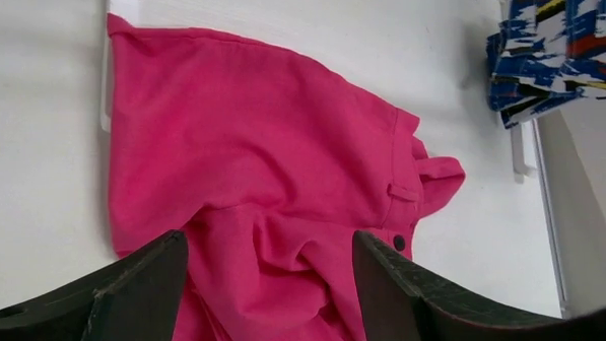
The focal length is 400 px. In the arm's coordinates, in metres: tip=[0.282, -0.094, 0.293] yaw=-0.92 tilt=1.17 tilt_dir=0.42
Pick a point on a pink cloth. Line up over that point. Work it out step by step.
Pink cloth: at (248, 148)
Spot straight below the gripper: (145, 266)
Error right in the image ≈ 0.098 m
Error up in the image ≈ 0.130 m
Image right, in the arm's axes = (cos(yaw), sin(yaw)) = (cos(-0.92), sin(-0.92)) = (0.606, -0.796)
Image up, in the arm's axes = (-sin(yaw), cos(yaw)) = (0.796, 0.606)
Move = error right × image right + error up × image up = 0.098 × (0.606, -0.796) + 0.130 × (0.796, 0.606) = (0.163, 0.001) m
Target = tip + move = (0.282, -0.094) + (0.163, 0.001) = (0.445, -0.093) m
Length of the move = √(0.163² + 0.001²) = 0.163 m
Lined up before moving (within 0.02 m)? 0.163 ≥ 0.02, so no
